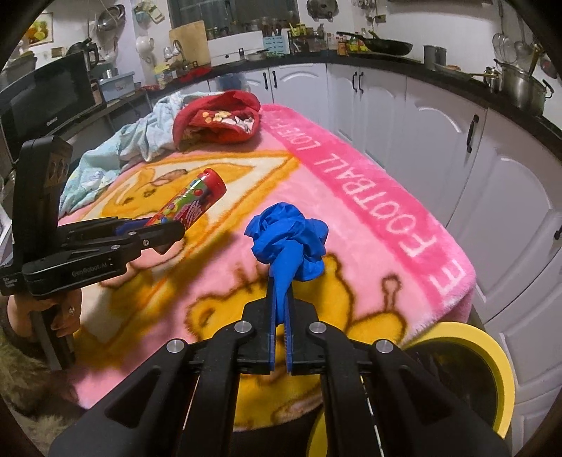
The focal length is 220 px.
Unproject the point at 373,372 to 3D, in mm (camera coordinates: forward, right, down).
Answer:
(61, 34, 51)

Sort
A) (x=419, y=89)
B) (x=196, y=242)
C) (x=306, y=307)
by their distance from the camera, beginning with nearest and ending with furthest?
(x=306, y=307) < (x=196, y=242) < (x=419, y=89)

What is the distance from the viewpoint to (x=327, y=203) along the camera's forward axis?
271 millimetres

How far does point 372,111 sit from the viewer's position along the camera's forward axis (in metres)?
0.905

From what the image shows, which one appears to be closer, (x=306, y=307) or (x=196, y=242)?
(x=306, y=307)

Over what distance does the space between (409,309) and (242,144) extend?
1.403 feet

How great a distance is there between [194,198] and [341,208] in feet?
0.567

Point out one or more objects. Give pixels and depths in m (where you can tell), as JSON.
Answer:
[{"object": "yellow-rimmed bin", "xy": [467, 373]}, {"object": "crumpled blue glove", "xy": [288, 242], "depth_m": 0.136}, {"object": "red cloth", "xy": [220, 119], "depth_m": 0.377}, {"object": "pale blue cloth", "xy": [116, 154], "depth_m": 0.430}]

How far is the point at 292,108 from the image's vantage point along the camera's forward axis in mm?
1348

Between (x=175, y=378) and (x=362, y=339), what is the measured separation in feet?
0.481

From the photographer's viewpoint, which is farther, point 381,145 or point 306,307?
point 381,145

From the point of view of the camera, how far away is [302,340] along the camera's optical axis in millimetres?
76

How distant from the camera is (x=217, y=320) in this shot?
17.8 centimetres

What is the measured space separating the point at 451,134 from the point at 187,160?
78.5 centimetres

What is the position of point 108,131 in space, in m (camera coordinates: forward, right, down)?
(1.063, -1.229, -0.723)

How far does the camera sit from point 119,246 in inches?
4.50

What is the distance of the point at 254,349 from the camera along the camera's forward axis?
71 millimetres

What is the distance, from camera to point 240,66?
1.090 meters
